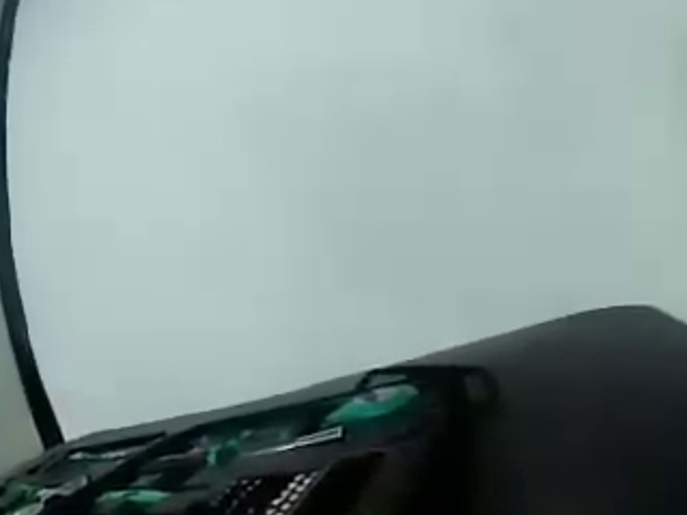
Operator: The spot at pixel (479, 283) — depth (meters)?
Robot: ~0.542 meters
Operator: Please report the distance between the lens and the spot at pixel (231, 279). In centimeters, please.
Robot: ~68.1 centimeters
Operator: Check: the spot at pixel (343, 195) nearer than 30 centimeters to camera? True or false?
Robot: False
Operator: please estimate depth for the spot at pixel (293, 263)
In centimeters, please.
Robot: ~63.7 centimeters
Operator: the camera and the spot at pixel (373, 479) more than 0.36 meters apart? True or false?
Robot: False
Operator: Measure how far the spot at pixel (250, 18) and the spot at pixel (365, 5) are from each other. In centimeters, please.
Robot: ~19.0 centimeters
